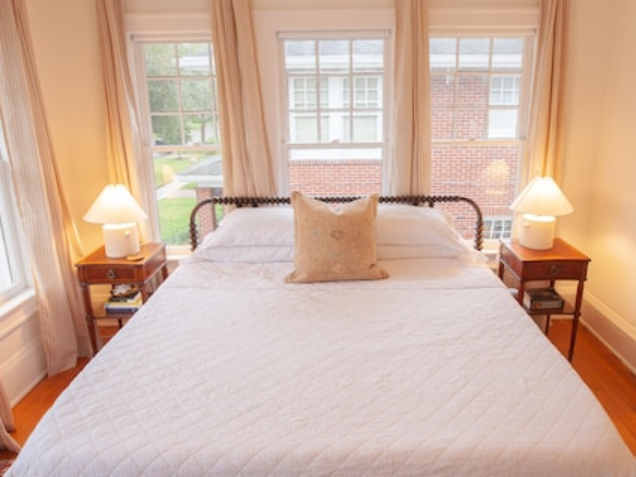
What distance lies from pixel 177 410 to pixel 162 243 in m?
1.80

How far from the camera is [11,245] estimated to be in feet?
8.45

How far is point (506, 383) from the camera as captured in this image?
5.12 feet

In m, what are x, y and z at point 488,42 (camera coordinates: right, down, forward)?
(1.17, -1.35, 2.91)

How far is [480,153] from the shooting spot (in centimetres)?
319

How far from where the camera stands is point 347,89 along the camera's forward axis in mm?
2974

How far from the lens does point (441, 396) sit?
59.0 inches

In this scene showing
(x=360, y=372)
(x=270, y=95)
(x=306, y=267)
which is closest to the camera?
(x=360, y=372)

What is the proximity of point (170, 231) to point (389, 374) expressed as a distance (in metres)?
2.31

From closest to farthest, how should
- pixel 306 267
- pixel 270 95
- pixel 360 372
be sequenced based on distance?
1. pixel 360 372
2. pixel 306 267
3. pixel 270 95

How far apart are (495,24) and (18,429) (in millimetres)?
3680

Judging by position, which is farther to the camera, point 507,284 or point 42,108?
point 507,284

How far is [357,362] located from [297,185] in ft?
5.86

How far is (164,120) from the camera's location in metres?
3.04

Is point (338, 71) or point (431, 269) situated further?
point (338, 71)

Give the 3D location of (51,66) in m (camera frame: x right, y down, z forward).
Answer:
(-1.74, -1.13, 2.72)

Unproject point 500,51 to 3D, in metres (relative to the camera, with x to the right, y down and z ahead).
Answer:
(1.25, -1.29, 2.93)

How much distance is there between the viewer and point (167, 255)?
10.6ft

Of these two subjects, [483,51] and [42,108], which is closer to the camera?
[42,108]

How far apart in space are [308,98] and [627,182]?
214 centimetres

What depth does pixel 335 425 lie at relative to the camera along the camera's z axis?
137 centimetres

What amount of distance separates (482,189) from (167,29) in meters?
2.51

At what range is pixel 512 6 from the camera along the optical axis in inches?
109
